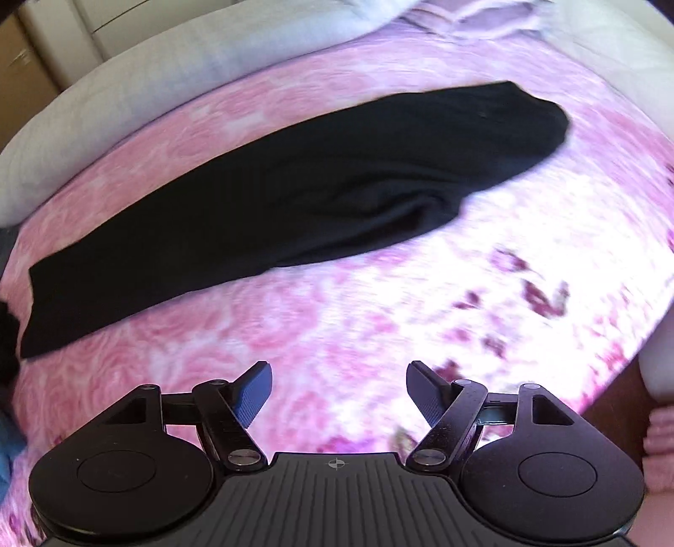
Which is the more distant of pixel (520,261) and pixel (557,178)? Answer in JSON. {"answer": "pixel (557,178)"}
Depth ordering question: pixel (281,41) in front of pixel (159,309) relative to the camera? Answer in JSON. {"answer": false}
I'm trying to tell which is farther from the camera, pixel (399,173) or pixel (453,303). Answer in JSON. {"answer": "pixel (399,173)"}
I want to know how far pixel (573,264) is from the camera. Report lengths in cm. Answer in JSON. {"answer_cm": 32.3}
